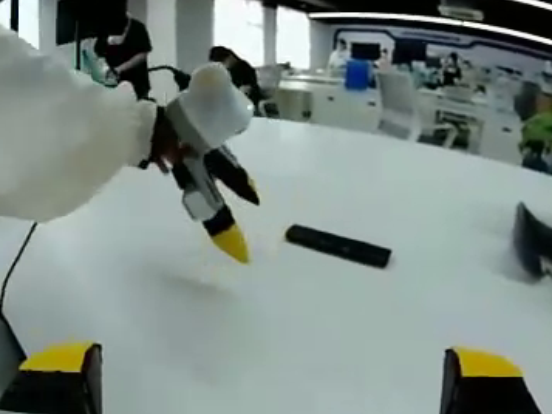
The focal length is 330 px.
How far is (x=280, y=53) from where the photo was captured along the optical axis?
4.655m

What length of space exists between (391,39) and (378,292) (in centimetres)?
517.6

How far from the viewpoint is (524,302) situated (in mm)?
311

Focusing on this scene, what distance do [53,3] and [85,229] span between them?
163.96 inches

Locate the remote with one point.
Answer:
(337, 246)

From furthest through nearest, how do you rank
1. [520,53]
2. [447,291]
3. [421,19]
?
1. [421,19]
2. [520,53]
3. [447,291]

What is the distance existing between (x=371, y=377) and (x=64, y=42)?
87.78 inches

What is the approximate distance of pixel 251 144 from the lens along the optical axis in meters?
0.957

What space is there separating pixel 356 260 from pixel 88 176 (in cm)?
32.6

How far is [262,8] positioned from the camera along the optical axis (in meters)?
4.432

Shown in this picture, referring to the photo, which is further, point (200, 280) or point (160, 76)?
point (160, 76)

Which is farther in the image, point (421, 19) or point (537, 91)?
point (421, 19)

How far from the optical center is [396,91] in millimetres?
1984

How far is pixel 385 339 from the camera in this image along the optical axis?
288 mm

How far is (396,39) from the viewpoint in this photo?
172.88 inches

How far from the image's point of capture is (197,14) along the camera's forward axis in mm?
3619

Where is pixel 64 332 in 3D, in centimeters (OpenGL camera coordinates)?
(-21.7, -13.3, -26.7)

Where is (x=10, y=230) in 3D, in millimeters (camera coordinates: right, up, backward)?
(-473, -49, -438)
